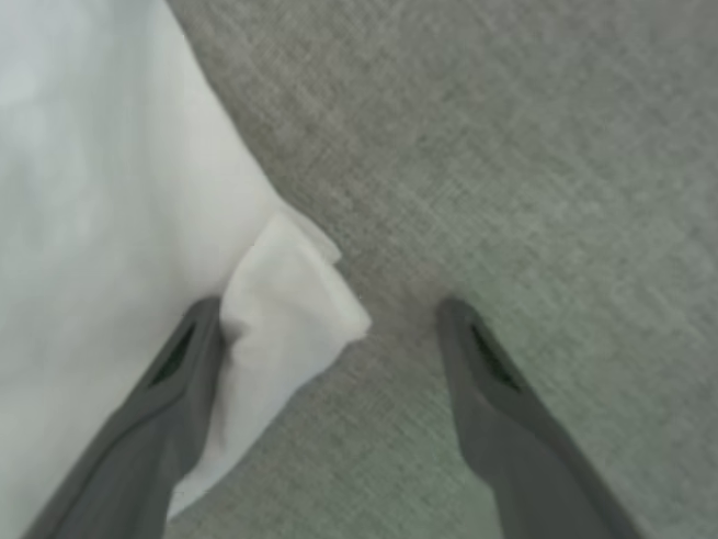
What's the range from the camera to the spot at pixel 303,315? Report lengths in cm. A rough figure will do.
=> Roughly 9 centimeters.
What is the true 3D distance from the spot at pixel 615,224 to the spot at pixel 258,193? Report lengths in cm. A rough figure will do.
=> Around 6 centimeters.
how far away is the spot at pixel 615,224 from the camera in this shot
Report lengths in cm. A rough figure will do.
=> Approximately 10 centimeters.
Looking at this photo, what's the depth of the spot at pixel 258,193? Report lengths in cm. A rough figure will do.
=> Maybe 9 centimeters.
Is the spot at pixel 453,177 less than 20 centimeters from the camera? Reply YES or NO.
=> YES
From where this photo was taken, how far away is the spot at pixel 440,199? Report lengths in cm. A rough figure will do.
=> Maybe 9 centimeters.
